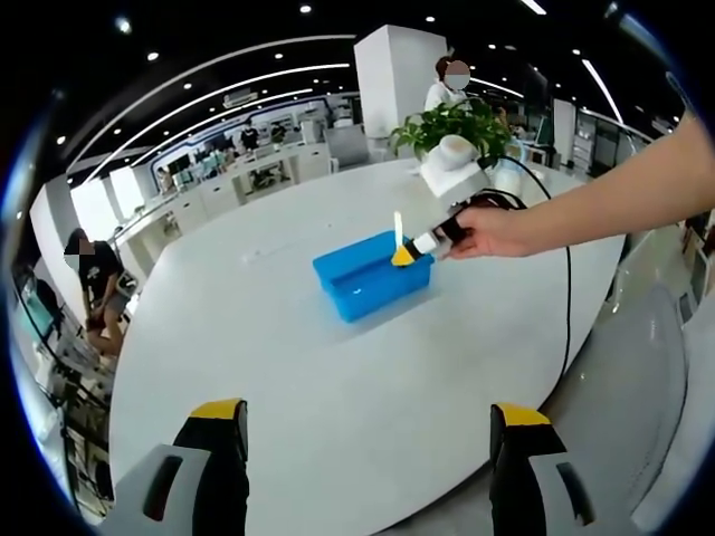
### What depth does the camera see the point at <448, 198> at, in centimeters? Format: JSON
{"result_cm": 24.8}

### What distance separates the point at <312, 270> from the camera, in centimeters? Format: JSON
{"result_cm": 46.0}

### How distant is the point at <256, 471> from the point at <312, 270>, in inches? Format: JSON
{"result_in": 14.5}

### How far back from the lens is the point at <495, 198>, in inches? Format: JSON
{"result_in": 9.9}

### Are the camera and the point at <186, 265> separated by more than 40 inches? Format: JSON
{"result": false}

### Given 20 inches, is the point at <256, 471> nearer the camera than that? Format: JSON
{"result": true}

